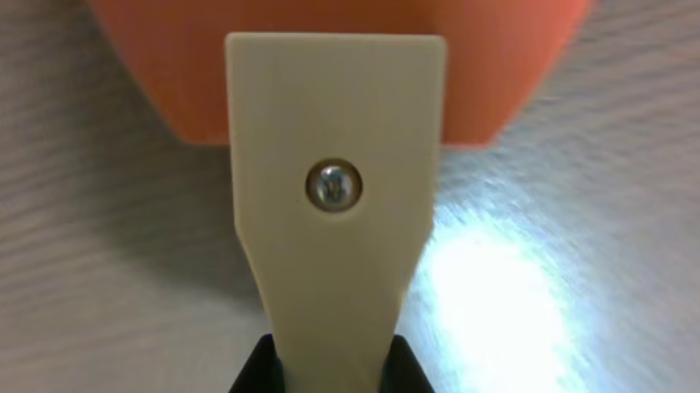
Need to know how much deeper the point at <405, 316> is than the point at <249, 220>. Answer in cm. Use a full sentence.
Relative to the camera, the point at <405, 316> is deeper than the point at <249, 220> by 3.8 cm.
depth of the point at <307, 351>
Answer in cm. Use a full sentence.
The camera is separated from the point at <307, 351> by 7.8 cm.
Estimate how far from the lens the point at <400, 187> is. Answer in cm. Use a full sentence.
The picture puts the point at <400, 187> at a depth of 6.5 cm.
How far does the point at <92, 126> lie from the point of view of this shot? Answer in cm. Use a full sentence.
The point at <92, 126> lies at roughly 8.8 cm from the camera.
